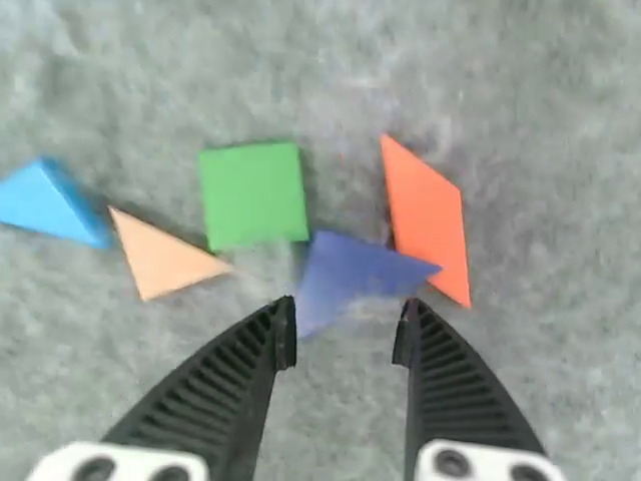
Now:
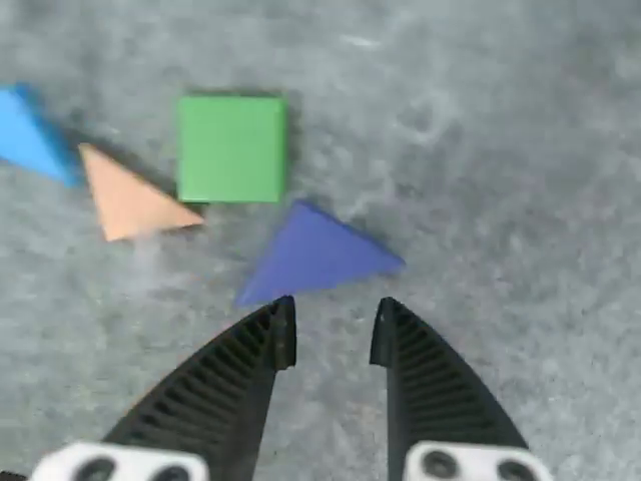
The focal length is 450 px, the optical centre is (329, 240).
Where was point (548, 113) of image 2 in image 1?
[541, 125]
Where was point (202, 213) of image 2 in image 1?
[233, 261]
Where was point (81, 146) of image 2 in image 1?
[109, 208]
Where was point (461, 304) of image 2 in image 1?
[495, 321]
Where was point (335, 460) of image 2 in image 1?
out of view
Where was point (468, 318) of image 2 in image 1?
[504, 335]
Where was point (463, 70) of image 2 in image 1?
[457, 97]
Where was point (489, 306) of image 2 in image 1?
[523, 319]
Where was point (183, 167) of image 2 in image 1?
[209, 217]
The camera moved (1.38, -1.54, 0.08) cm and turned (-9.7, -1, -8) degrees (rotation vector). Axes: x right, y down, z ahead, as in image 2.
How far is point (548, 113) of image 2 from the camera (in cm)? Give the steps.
Same point in image 1: (541, 125)
Lens distortion: small
Corrected for the turn = (541, 125) rotated by (9.7, 1, 8) degrees = (583, 72)
Parallax in y = 72 - 113 = -41 px
Pixels from centre = 72 - 240 = -168 px
Depth = (focal length · move down - pixels from centre · move ahead) / parallax = (450 · (-1.54) - (-168) · 0.08) / (-41) = (-693 - (-13.44)) / (-41) = -679.56 / (-41) = 16.6 cm
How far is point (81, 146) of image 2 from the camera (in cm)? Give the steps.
Same point in image 1: (109, 208)
Lens distortion: small
Corrected for the turn = (109, 208) rotated by (9.7, 1, 8) degrees = (124, 100)
Parallax in y = 100 - 146 = -46 px
Pixels from centre = 100 - 240 = -140 px
Depth = (focal length · move down - pixels from centre · move ahead) / parallax = (450 · (-1.54) - (-140) · 0.08) / (-46) = (-693 - (-11.2)) / (-46) = -681.8 / (-46) = 14.8 cm
